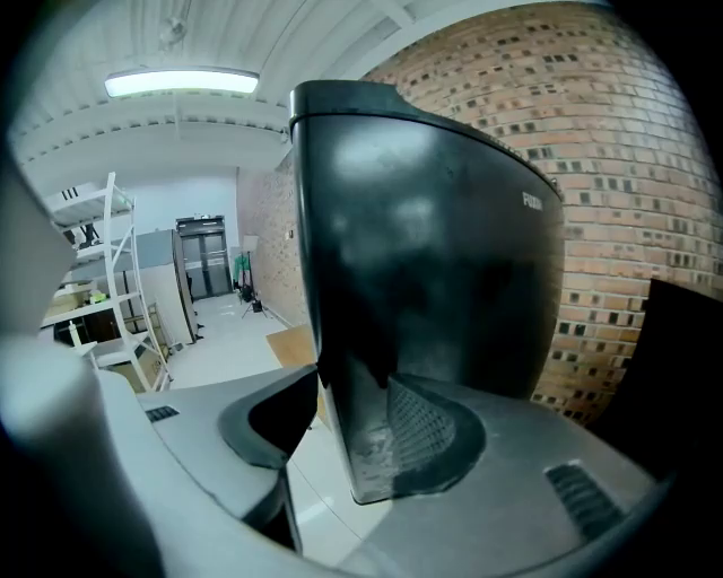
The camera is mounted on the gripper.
I want to know how far the spot at (245, 269) is from the camera. [cm]
~393 centimetres.
I want the one farther from the camera, the spot at (257, 167) or the spot at (433, 189).
The spot at (257, 167).
Estimate the real-world distance between the spot at (245, 269) and the spot at (241, 369). [cm]
~312 centimetres.
Give me the range from the camera to the spot at (241, 369). [cm]
~156 centimetres.
Is it more than 19 centimetres from the camera to the spot at (304, 150)?
Nope.
Not the pixel distance, the real one: how far is the spot at (227, 178) from the spot at (304, 150)? [cm]
~565 centimetres.
From where this photo was taken, how far away is the spot at (221, 285)? [cm]
~417 centimetres.
I need the actual distance from the spot at (221, 285) to the spot at (257, 167), not the on-screen one. [cm]
~372 centimetres.
